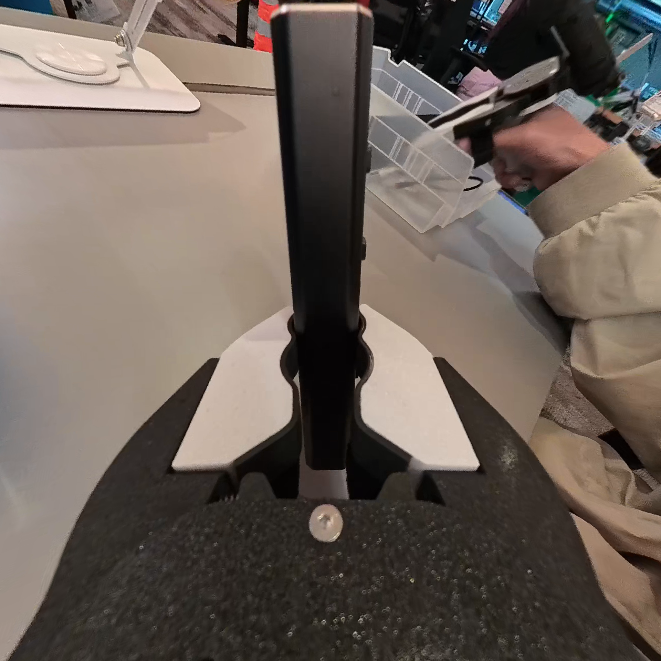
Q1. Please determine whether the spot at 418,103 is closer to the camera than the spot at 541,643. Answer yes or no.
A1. no

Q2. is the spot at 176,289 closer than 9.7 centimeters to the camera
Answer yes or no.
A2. no

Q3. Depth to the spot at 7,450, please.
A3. roughly 13.3 centimeters

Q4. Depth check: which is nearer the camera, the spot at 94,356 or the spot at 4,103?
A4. the spot at 94,356

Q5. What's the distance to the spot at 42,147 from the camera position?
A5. roughly 24.2 centimeters

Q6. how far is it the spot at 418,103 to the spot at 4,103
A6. roughly 52.1 centimeters

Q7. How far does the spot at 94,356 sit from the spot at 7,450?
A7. roughly 5.5 centimeters

